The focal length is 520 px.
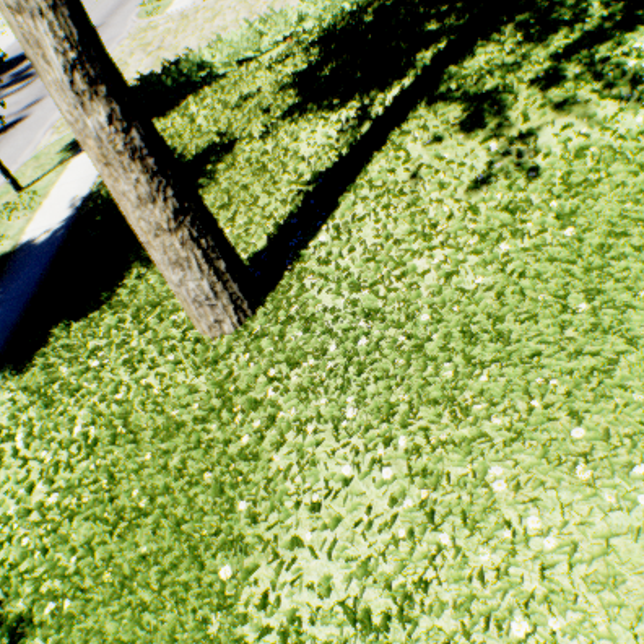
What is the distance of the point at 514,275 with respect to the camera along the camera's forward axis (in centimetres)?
447

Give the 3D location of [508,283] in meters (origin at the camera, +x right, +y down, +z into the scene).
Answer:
(1.58, -0.32, 4.35)

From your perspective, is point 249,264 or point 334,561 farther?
point 249,264

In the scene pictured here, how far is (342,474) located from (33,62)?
384 centimetres

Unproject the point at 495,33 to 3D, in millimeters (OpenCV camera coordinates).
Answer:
(2517, -4164, 7517)

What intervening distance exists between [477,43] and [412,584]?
751 centimetres

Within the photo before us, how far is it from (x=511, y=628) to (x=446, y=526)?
0.68m

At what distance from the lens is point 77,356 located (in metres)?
6.78

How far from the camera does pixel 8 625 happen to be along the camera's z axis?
4.32 meters

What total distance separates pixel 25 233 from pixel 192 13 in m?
14.4

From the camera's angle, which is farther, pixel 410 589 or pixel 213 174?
pixel 213 174

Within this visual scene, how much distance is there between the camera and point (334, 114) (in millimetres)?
8300

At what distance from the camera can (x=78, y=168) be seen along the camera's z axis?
12.0 metres

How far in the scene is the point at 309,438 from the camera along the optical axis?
4.30 m

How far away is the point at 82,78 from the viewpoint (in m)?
3.99

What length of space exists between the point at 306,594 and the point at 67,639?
2.00 metres

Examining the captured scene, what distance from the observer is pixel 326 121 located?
8.21 meters

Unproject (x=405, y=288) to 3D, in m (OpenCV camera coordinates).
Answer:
(0.79, -0.31, 4.85)

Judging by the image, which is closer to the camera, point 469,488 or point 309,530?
point 469,488

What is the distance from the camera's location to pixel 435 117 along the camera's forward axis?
6.72 metres

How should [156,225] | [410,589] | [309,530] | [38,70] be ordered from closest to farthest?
[410,589], [309,530], [38,70], [156,225]

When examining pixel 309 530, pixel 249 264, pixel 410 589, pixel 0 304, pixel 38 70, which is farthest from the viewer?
pixel 0 304

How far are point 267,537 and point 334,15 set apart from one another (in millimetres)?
11645
